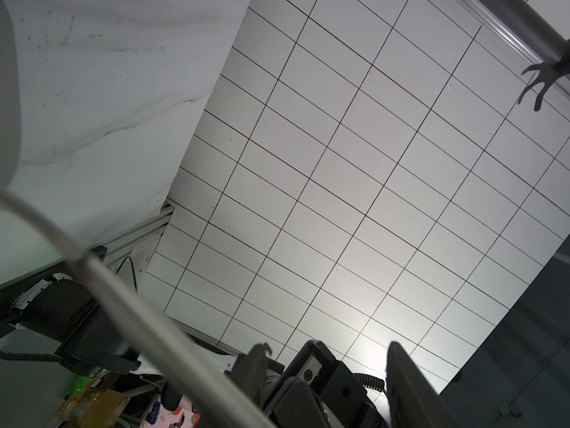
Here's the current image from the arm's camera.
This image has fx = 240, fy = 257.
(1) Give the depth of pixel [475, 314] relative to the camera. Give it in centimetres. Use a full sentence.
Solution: In this image, the depth of pixel [475, 314] is roughly 62.3 cm.
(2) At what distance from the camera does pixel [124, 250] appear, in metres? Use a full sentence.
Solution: The distance from the camera to pixel [124, 250] is 0.532 m.
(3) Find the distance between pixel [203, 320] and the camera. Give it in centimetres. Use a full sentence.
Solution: Pixel [203, 320] has a depth from the camera of 71.3 cm.
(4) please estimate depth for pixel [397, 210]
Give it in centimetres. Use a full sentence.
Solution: Pixel [397, 210] has a depth from the camera of 58.6 cm.
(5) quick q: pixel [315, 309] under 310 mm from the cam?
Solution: no
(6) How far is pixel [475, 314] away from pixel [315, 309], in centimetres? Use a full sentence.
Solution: Pixel [475, 314] and pixel [315, 309] sit about 46.3 cm from each other.
